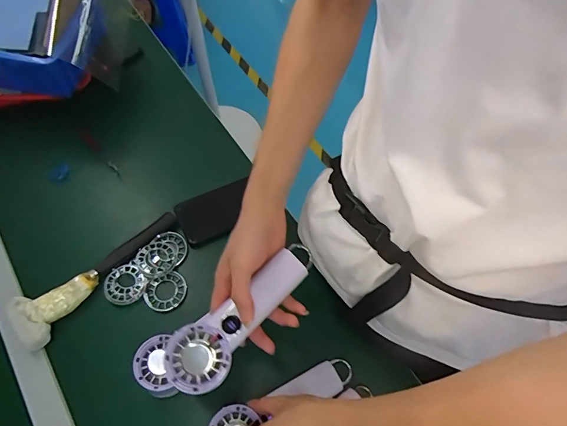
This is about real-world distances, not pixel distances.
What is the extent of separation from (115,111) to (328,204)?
538 mm

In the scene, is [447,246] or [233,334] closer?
[447,246]

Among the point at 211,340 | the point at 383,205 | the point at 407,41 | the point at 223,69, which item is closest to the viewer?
the point at 407,41

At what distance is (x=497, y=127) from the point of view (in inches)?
8.88

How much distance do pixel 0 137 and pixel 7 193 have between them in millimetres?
96

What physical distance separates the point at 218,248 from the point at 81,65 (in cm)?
38.2

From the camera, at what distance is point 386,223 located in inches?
13.50

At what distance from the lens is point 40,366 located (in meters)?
0.507

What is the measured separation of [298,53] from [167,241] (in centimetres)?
34.3

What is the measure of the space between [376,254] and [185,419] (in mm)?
387

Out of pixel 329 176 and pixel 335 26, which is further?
pixel 329 176

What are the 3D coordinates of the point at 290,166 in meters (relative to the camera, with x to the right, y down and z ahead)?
(0.008, -0.052, 0.433)

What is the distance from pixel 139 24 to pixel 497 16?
0.760m

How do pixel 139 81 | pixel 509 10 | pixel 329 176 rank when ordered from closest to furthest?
pixel 509 10, pixel 329 176, pixel 139 81

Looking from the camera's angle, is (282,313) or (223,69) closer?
(282,313)

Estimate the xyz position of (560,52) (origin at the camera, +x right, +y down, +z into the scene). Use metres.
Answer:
(0.129, -0.075, 0.180)

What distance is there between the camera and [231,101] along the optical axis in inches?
74.97

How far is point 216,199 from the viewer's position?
619mm

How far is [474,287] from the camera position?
0.985 feet

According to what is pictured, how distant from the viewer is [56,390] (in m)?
0.512

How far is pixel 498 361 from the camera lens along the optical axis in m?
0.284

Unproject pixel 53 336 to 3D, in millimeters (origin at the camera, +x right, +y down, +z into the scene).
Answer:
(-309, 166, 518)

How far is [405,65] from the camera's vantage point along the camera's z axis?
23.5 centimetres
